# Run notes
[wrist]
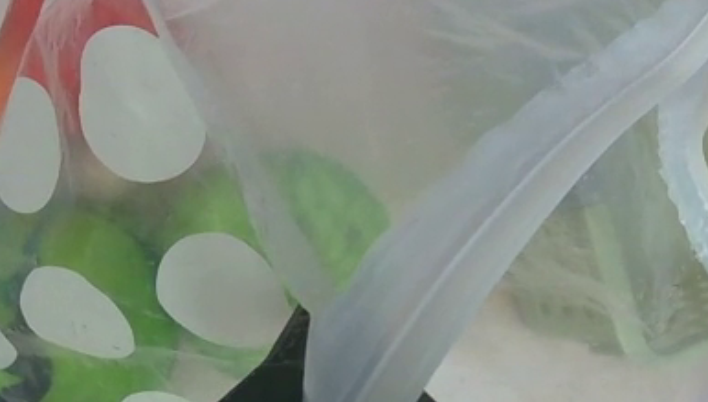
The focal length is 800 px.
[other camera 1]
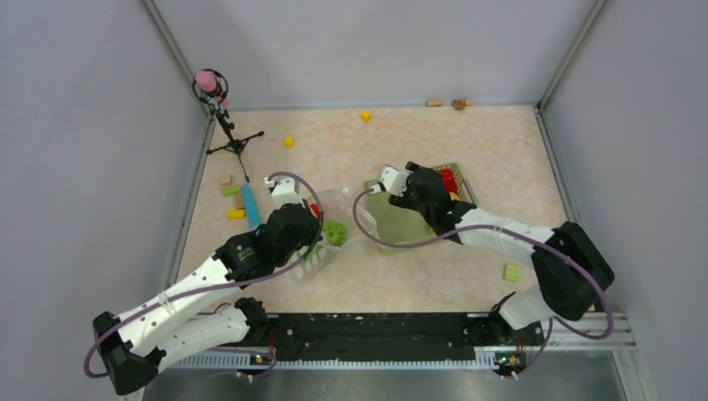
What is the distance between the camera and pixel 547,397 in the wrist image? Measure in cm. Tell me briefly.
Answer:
Estimated at 36.3 cm.
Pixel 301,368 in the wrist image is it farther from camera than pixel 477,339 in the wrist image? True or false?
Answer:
False.
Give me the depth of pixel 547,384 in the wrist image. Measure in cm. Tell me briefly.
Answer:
Somewhere near 36.4 cm.
